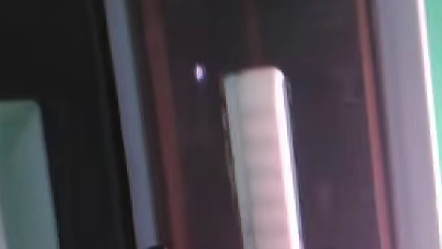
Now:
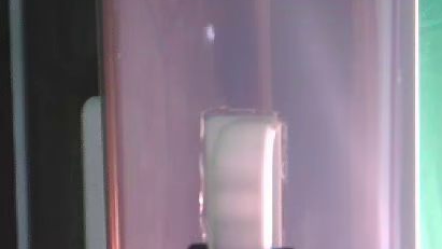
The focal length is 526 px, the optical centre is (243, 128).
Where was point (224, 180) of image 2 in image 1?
moved
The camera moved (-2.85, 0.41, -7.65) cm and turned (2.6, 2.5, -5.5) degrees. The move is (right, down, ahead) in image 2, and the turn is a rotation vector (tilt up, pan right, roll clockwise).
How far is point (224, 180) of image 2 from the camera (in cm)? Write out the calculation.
Same point in image 1: it moved, so can't triangulate
Estimated depth ≈ 10.6 cm
